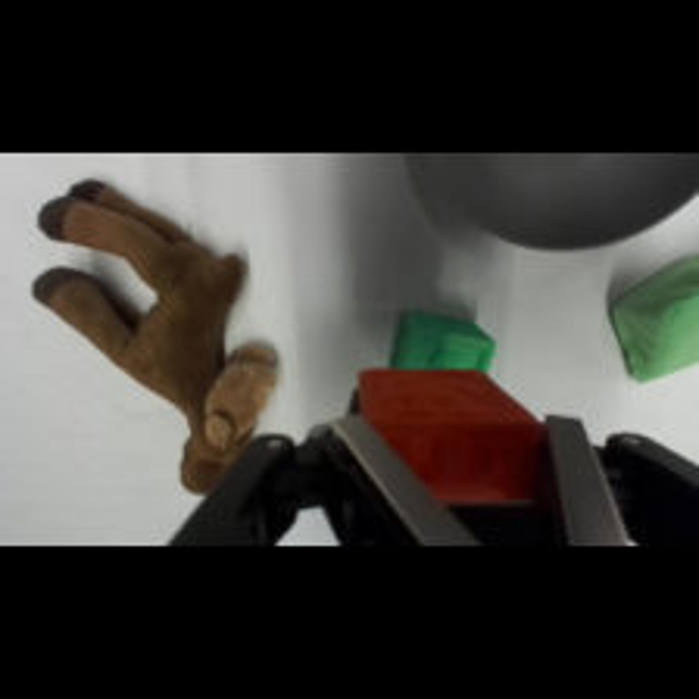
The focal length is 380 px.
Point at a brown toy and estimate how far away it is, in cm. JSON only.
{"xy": [176, 351], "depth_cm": 25.5}
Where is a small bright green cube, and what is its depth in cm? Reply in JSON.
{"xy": [422, 341], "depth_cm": 24.2}
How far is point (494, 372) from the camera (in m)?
0.30
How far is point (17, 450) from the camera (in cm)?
34.2
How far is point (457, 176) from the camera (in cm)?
23.6
